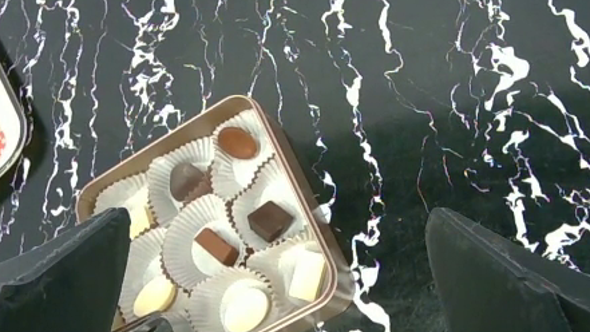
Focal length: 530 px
Query: Forward distance along the tool axis, fingertips to the white paper cup located at (x=233, y=174)? Round it. Reply in plain English.
Result: About 0.20 meters, forward only.
Query: Given the gripper's current pointing direction, how far ahead of the fingertips is the rounded brown chocolate located at (x=186, y=176)? Round it. Reply in plain English.
Result: That'd be 0.20 meters.
Query: Identify whether the rounded brown chocolate located at (x=186, y=176) is left or right of the gripper in the image. Reply in plain English.
Result: Left.
Query: The white paper cup located at (x=233, y=174), left or right of the fingertips, and how much? Round it. Reply in plain English.
Result: Probably 0.04 meters to the left.
